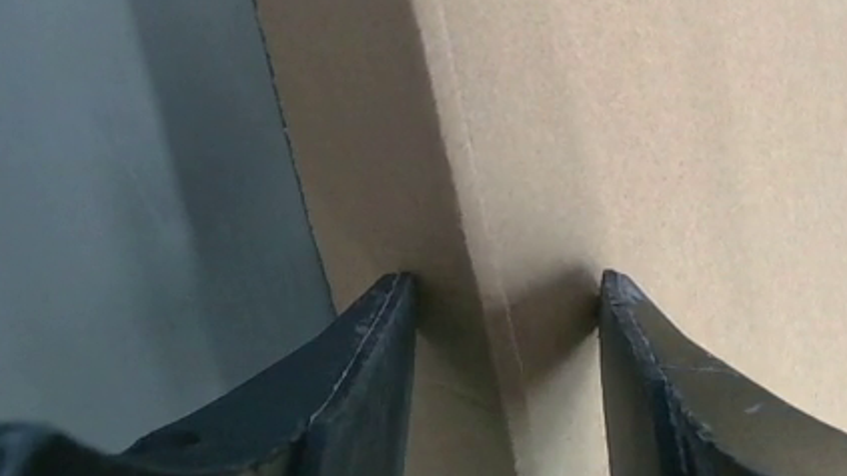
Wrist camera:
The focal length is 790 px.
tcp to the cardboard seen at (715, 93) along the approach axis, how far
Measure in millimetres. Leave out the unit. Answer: 45
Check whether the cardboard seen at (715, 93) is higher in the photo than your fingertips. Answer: yes
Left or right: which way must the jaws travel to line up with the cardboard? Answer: right
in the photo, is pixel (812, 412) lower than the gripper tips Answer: yes
